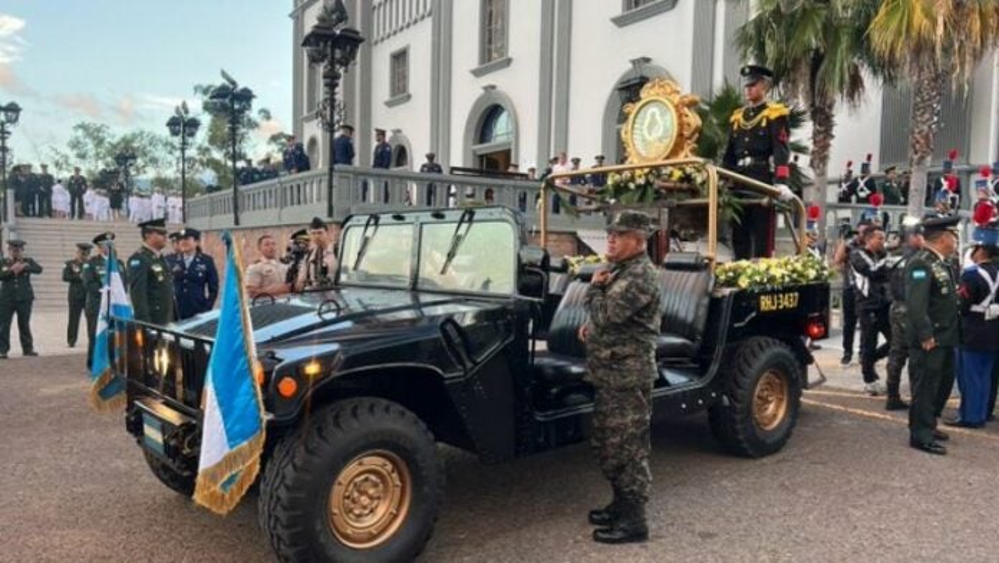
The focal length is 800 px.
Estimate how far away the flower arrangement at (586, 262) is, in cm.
632.8
